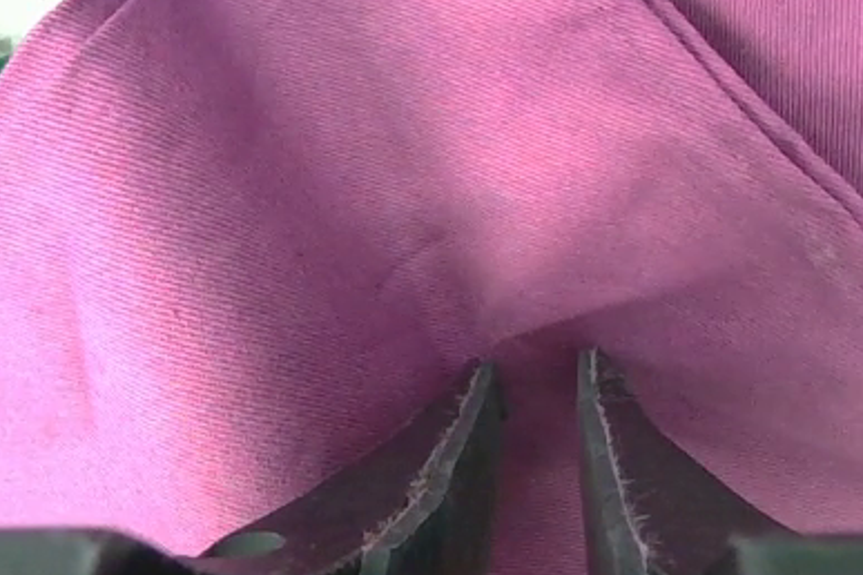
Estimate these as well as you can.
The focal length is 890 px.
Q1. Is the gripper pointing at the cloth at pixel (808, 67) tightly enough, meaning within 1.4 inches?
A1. no

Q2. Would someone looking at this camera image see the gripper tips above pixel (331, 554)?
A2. yes

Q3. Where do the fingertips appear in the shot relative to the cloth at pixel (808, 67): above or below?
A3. below

